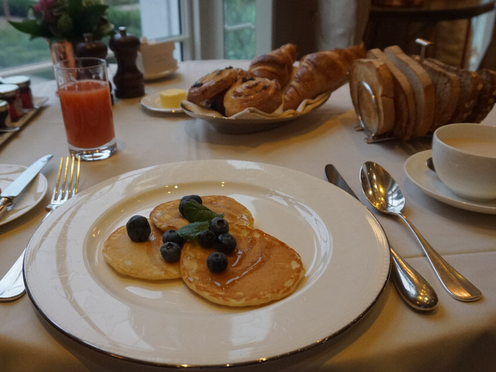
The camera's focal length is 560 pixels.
range to the silver dinner knife near 400,268 (centimeters): 46.3
sensor-to-white dinner plate near 171,302 distance (centimeters): 43.8
camera depth of the white saucer near 484,206 (centimeters): 52.6
camera-nearest of the point at 189,292 and the silver spoon near 395,205: point at 189,292
